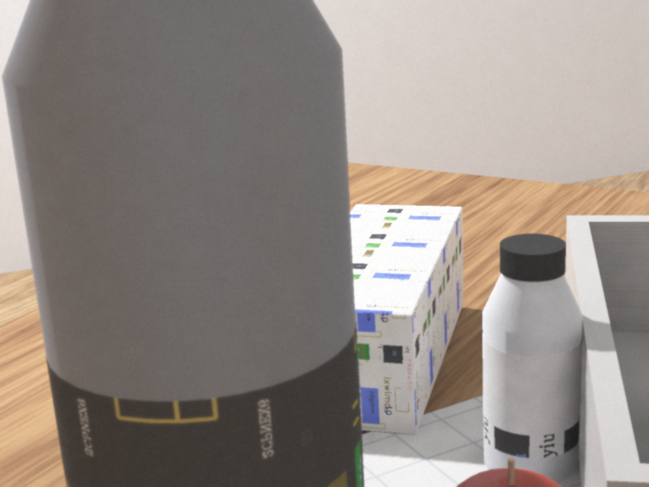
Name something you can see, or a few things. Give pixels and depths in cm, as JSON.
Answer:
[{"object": "bottle", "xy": [532, 360], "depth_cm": 46.6}]

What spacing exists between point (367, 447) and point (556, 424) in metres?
0.102

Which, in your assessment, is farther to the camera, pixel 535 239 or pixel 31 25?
pixel 535 239

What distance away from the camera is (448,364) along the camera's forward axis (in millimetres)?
623

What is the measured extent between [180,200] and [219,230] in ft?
0.038

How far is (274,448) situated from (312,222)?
0.059m

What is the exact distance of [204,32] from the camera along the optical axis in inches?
9.14

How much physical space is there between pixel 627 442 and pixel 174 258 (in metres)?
0.210

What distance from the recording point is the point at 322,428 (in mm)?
273

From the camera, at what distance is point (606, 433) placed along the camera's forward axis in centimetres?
38.3

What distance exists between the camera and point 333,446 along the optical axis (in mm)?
279

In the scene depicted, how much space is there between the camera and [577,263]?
553mm

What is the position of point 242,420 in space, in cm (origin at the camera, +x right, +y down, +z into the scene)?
(-2.0, 4.4, 25.8)

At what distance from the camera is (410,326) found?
0.518 meters

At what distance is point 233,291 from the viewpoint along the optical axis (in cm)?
24.7

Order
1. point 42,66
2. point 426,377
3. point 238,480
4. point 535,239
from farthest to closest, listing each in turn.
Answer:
point 426,377
point 535,239
point 238,480
point 42,66

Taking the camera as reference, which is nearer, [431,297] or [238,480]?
[238,480]

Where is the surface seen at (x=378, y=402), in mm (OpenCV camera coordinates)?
(28, 83, 537)
